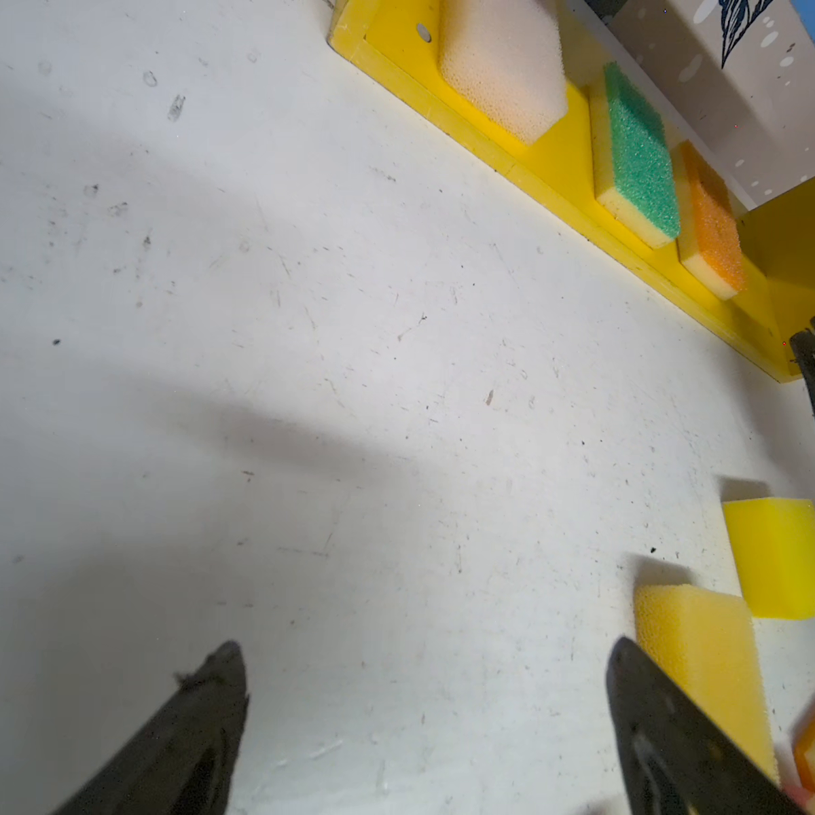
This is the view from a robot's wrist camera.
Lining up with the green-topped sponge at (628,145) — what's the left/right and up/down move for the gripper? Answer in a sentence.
Slide 0.143 m right and 0.091 m up.
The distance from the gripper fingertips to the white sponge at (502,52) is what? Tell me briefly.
0.254 m, roughly.
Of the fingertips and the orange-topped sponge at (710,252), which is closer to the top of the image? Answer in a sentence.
The orange-topped sponge at (710,252) is closer to the top edge than the fingertips.
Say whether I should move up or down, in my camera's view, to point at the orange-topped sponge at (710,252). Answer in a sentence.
Shift up.
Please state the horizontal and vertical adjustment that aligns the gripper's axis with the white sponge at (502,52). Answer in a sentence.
Move the gripper 0.042 m right and 0.129 m up.
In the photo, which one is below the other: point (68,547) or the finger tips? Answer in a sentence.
In the photo, the finger tips are below point (68,547).
